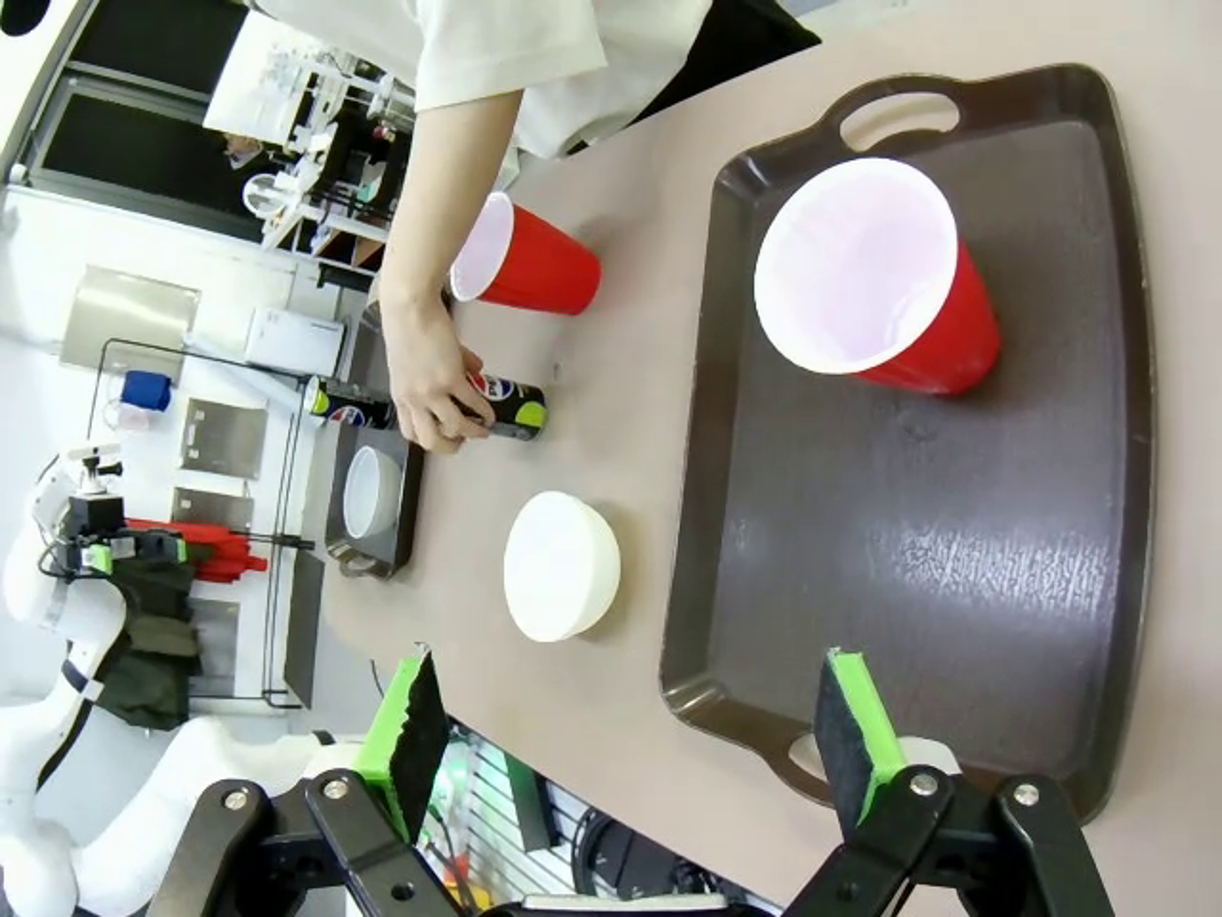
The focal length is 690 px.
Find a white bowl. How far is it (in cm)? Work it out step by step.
Pixel: (562, 553)
Endpoints: (562, 493), (562, 639)
Size in the image = 639 − 493 = 146 px
Real size ≈ 10.7 cm
Depth = focal length × real size ÷ size in the image = 690 × 10.7 ÷ 146 = 50.6 cm
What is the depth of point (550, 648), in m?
0.58
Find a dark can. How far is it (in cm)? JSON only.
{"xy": [333, 400], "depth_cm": 85.1}
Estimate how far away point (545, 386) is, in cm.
63.4
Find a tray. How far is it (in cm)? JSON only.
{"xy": [961, 539], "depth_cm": 32.5}
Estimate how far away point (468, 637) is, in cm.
68.4
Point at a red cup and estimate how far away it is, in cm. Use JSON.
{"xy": [871, 295], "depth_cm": 34.0}
